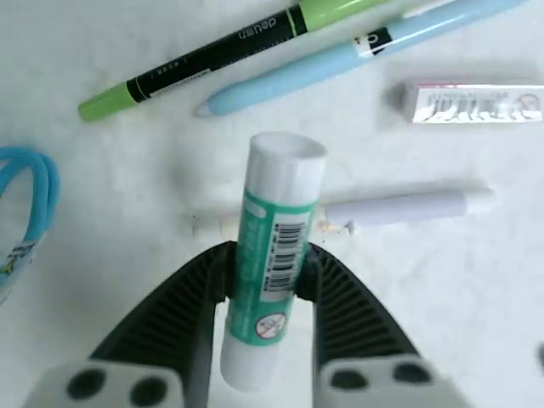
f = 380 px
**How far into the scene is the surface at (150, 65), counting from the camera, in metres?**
0.170 m

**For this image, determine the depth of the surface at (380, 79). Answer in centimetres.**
17.1 cm

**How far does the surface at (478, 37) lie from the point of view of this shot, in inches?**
6.5 in

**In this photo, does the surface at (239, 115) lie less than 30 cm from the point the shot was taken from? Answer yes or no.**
Yes

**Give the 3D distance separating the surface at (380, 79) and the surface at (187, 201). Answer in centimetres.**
11.0 cm

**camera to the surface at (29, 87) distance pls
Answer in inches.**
6.9 in

